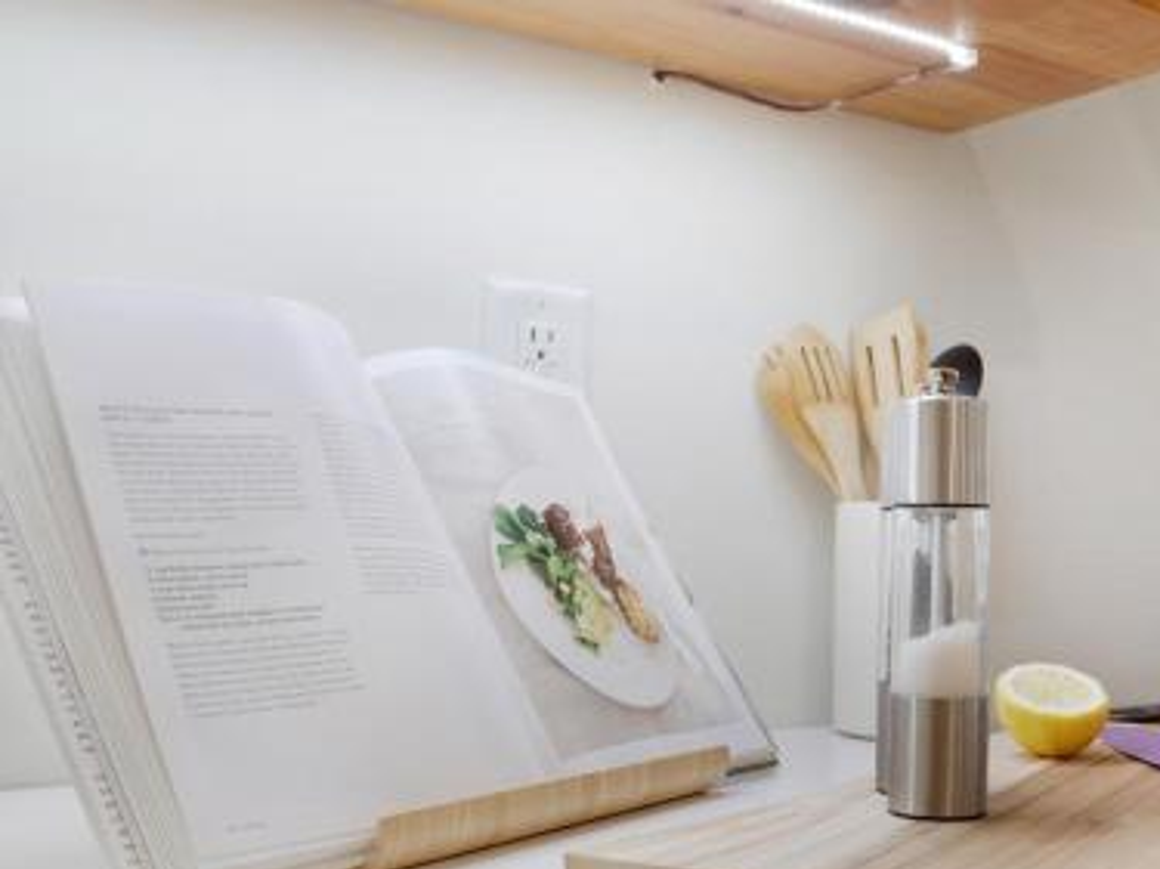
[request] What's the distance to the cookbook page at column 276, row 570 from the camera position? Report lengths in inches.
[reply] It's 33.6 in away.
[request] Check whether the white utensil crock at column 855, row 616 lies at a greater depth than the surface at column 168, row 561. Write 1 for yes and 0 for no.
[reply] 1
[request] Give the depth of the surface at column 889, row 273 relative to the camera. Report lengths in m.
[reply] 1.321 m.
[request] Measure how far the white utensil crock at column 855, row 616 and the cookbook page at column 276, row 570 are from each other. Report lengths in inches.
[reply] Roughly 17.0 in.
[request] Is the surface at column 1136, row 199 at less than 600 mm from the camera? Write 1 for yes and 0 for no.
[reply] 0
